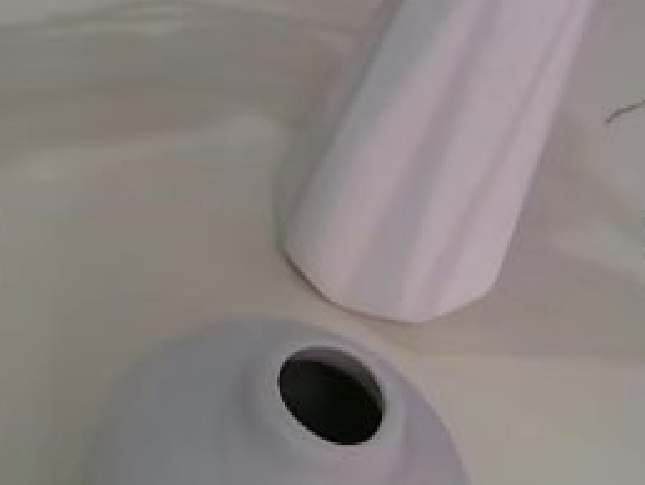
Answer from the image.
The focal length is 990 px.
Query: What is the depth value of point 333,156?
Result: Estimated at 11.9 in.
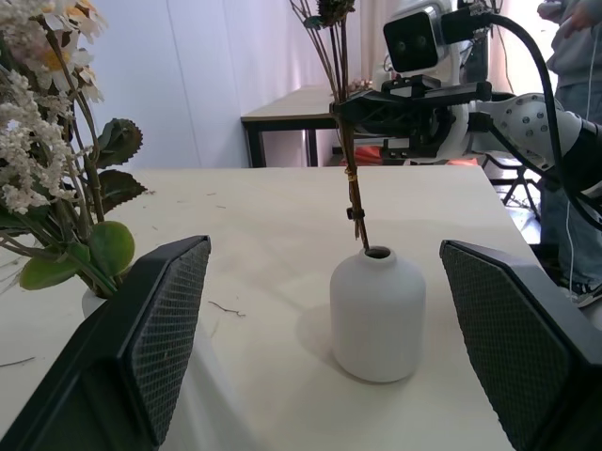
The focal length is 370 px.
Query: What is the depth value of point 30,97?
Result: Estimated at 5.0 in.
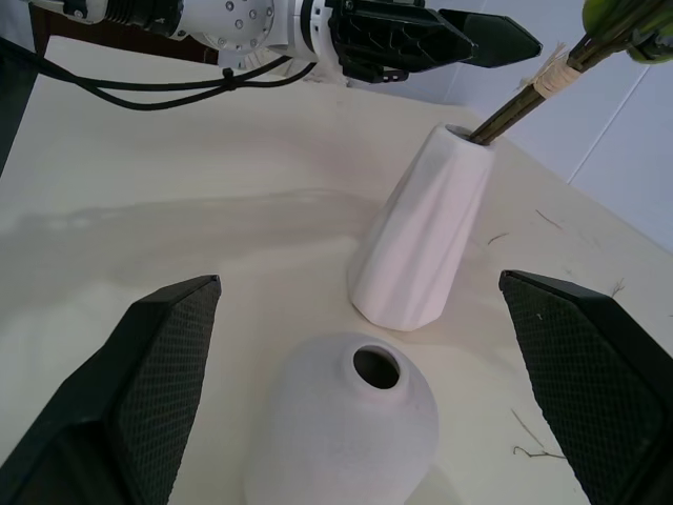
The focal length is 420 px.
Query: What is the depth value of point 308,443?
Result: Estimated at 5.9 in.
